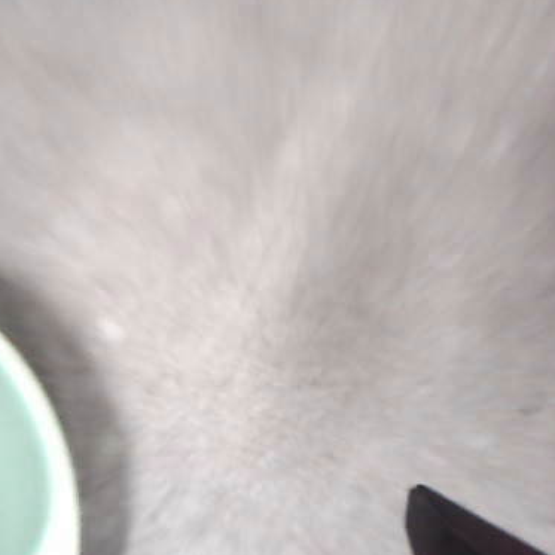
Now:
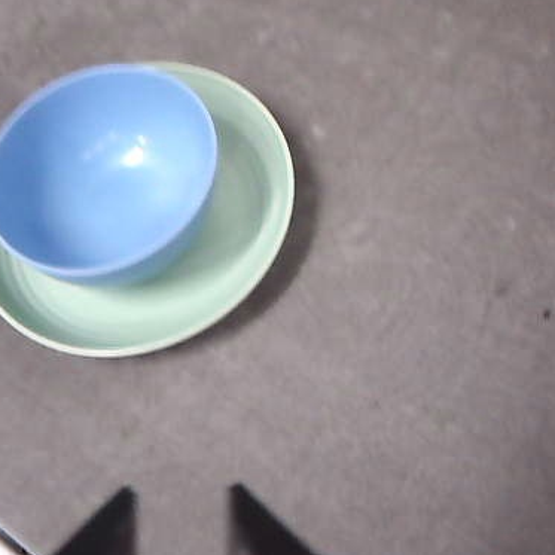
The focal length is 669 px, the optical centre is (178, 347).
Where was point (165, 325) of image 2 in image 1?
out of view
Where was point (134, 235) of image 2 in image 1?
out of view
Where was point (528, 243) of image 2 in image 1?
hidden
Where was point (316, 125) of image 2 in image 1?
[101, 311]
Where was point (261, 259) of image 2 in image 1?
out of view
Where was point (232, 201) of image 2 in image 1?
out of view
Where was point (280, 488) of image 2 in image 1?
out of view
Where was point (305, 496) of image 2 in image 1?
out of view
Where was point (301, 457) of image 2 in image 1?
out of view
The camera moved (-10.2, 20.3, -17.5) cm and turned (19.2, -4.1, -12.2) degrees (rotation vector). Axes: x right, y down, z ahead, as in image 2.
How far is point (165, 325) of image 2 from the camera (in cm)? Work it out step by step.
In image 1: out of view, so can't triangulate
Depth ≈ 37.9 cm
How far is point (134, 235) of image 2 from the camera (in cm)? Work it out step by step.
In image 1: out of view, so can't triangulate
Depth ≈ 40.6 cm
